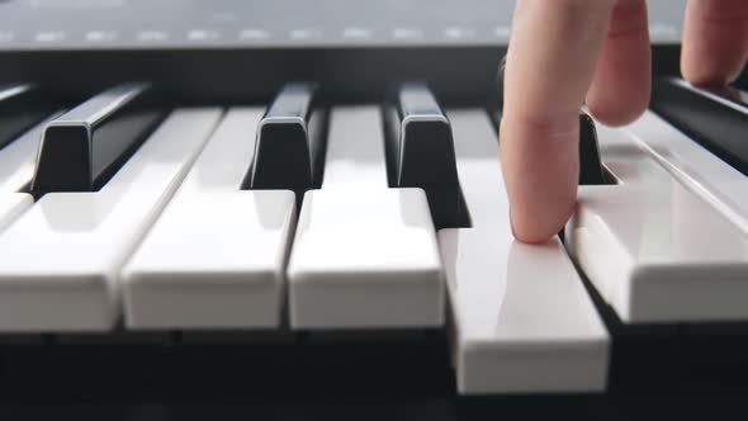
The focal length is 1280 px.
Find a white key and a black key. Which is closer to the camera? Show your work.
White key: at (512, 289), depth ≈ 23.2 cm
Black key: at (424, 151), depth ≈ 27.6 cm
Depths: 23.2 < 27.6
Answer: white key
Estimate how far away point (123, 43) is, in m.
0.353
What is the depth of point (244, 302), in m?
0.223
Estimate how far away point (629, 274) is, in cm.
22.4
